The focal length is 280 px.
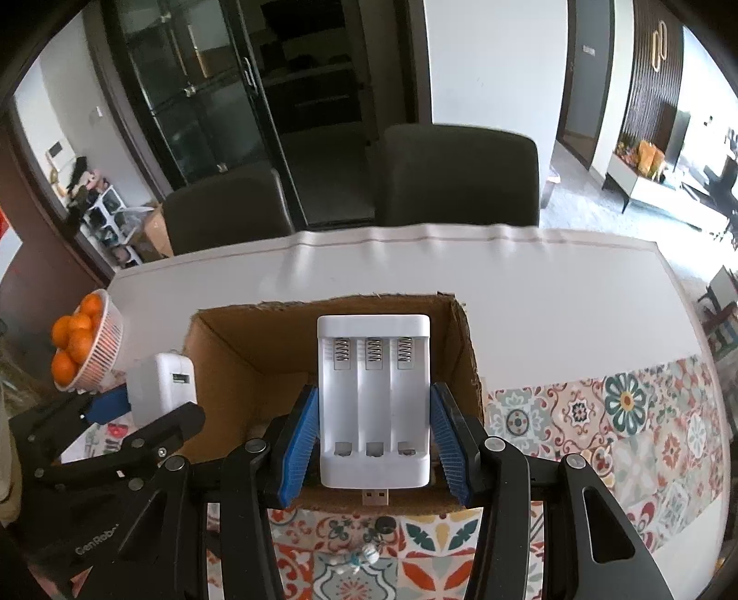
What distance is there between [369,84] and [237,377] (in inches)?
53.96

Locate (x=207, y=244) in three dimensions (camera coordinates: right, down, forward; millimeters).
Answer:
(-389, -172, 571)

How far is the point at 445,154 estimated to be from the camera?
0.526 meters

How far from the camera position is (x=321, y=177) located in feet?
6.592

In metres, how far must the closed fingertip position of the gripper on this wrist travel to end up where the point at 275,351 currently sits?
0.188

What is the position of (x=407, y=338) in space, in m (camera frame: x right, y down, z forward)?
(0.014, 0.008, 0.118)

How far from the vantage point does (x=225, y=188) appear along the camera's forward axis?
496 millimetres

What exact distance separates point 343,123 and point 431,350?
3.176 meters

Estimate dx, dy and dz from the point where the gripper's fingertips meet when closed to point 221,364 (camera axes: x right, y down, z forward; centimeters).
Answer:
(-15.8, 1.2, 13.3)

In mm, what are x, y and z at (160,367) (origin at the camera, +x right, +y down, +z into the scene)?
(-115, 27, 120)

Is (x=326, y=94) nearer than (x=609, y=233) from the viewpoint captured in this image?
No

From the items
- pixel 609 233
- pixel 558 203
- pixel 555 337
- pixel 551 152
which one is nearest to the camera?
pixel 555 337

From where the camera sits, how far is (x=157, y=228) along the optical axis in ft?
4.291

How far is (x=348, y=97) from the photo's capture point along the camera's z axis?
229.7 centimetres

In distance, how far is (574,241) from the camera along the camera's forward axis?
1.384 ft

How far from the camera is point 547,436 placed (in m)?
0.266

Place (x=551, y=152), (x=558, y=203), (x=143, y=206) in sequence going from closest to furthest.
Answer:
(x=551, y=152)
(x=143, y=206)
(x=558, y=203)

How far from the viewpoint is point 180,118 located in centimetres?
95.2

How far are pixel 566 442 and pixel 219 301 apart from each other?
56.2cm

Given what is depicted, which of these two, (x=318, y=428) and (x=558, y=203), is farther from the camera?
(x=558, y=203)

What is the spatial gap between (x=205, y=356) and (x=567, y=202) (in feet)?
7.550

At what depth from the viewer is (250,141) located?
116.3 centimetres

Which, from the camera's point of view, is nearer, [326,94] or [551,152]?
[551,152]

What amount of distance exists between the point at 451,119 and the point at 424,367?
1.231 metres

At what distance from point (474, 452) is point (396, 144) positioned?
612 millimetres

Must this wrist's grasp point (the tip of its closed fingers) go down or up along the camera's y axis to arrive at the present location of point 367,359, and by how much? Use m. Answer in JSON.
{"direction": "up", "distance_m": 0.019}

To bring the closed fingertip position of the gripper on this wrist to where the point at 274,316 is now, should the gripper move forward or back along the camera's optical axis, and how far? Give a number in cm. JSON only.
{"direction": "forward", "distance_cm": 10.2}
